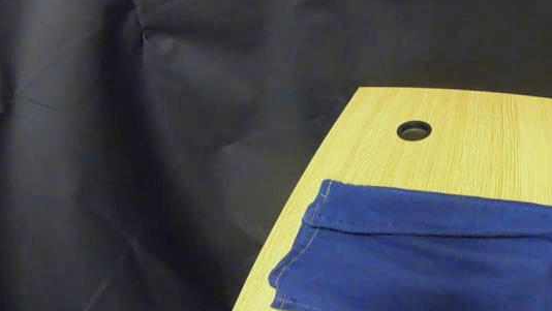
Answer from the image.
How far is the spot at (247, 100) from where the picture was taken? Measure in cm. Approx. 67.7 cm
Need depth of the spot at (370, 128) from the camera. Measure in cm. Approx. 46.7 cm
So how far away from us is the spot at (448, 212) in this picture? Measure in cm. Approx. 28.9 cm
How much more depth does the spot at (184, 4) have than the spot at (459, 132)? Measure in cm. Approx. 16.0 cm
What's the distance from my viewpoint to the spot at (395, 157)? Measure in cm. Approx. 39.6 cm
how far away is the spot at (162, 225) from the camera in this shot
Measure in cm. Approx. 68.1 cm
How far is the spot at (247, 100) to the spot at (448, 212)? Measure in cm. Approx. 49.0 cm
